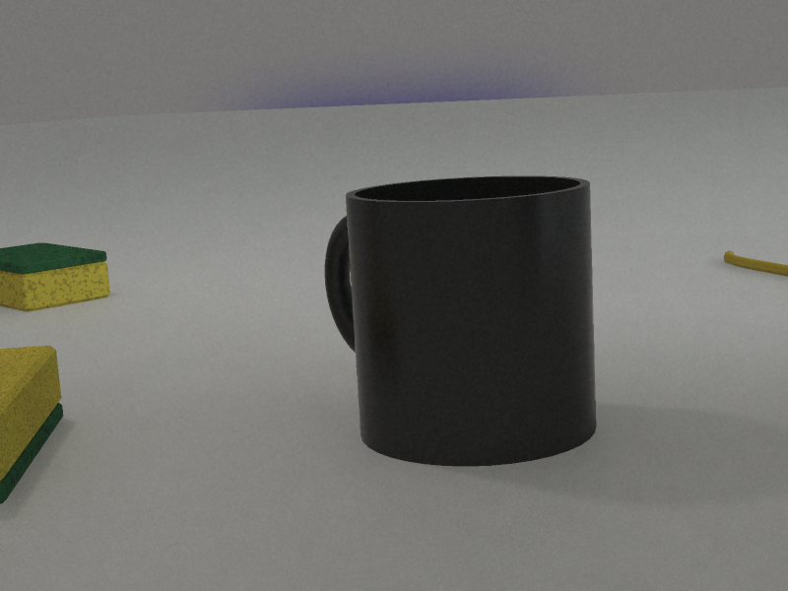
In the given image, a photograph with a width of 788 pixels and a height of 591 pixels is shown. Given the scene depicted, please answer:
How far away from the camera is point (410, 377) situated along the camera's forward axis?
0.37 metres

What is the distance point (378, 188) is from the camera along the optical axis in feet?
1.37

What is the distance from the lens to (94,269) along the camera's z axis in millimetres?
703

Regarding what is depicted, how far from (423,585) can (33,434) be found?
17.5cm

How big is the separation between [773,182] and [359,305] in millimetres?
858

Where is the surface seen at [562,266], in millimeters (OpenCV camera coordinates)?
(53, -9, 368)

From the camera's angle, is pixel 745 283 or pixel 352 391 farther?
pixel 745 283

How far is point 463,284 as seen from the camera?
35.9 centimetres

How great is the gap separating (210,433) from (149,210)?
83.5 centimetres

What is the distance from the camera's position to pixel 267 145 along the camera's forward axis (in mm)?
2399

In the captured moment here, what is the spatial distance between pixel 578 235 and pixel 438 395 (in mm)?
67

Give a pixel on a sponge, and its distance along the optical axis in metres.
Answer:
(51, 276), 0.685 metres

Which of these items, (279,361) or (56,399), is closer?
(56,399)

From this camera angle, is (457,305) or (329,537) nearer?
(329,537)

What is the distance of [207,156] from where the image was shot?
7.012ft

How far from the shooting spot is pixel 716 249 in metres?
0.76

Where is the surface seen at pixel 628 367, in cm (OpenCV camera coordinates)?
(9.5, 2.9, 47.8)

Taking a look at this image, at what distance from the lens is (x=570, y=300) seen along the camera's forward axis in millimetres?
373
